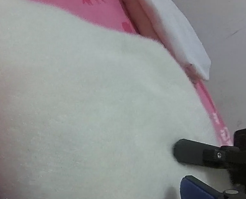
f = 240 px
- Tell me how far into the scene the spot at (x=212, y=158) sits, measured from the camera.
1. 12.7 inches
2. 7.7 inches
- 2
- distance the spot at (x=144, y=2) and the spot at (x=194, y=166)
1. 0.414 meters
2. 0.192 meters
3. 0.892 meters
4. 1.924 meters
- 1
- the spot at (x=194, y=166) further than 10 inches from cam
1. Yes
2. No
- 2
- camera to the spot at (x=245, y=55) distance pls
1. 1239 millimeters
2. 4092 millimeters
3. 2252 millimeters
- 1
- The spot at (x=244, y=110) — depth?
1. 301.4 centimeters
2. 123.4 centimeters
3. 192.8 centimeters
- 2
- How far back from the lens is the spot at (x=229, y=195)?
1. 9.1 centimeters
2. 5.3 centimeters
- 1
